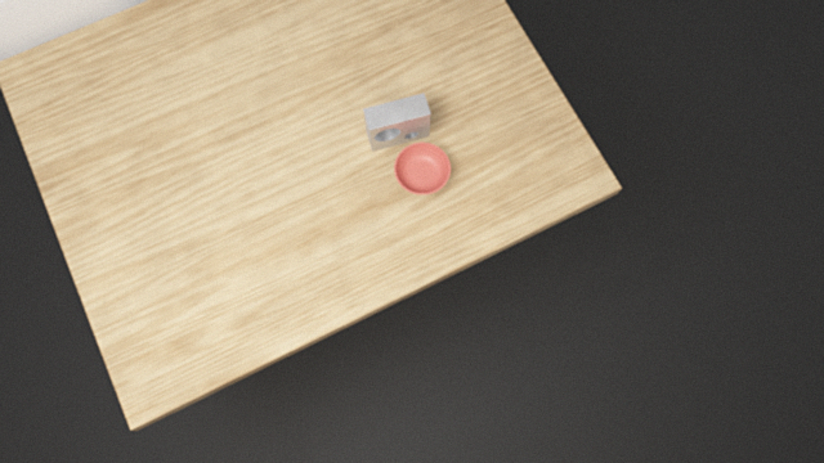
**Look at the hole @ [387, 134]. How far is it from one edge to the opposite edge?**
0.042 metres

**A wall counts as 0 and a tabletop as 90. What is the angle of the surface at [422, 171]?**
90°

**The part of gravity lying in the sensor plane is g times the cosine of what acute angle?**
73°

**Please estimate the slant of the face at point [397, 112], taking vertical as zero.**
90°

